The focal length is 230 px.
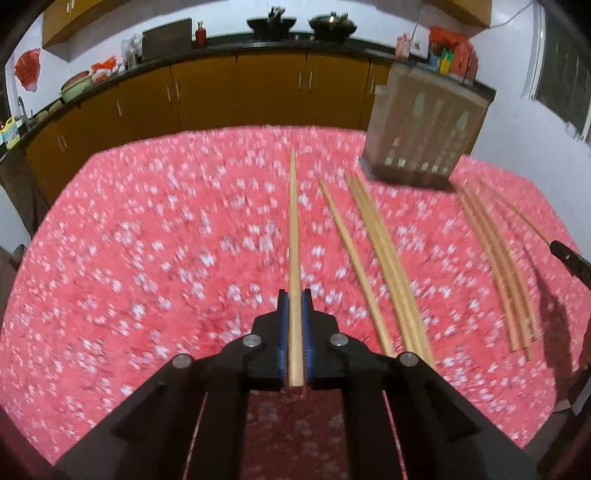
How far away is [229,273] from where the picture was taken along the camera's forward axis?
6.80 inches

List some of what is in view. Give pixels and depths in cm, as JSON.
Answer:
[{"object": "chopstick", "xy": [294, 229], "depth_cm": 16.1}]

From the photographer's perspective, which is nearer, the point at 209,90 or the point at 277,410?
the point at 277,410

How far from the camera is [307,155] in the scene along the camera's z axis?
0.290 m

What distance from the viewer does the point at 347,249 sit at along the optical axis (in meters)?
0.193

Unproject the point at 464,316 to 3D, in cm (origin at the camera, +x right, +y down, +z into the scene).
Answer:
(15.2, 6.7, 15.3)

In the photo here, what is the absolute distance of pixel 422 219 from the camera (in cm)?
22.6

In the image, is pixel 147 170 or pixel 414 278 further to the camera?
pixel 147 170

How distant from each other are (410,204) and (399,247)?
75 millimetres

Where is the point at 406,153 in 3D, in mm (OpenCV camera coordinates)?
(133, -104, 232)

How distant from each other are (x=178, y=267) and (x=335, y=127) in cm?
143.0

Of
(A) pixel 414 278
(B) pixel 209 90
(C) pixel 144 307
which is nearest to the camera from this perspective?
(C) pixel 144 307

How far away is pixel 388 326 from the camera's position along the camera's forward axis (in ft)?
0.495

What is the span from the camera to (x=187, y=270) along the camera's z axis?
171 mm

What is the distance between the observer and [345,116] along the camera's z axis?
4.146ft

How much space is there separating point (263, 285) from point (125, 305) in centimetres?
12.1

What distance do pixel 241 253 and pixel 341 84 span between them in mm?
1340

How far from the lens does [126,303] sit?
5.71 inches
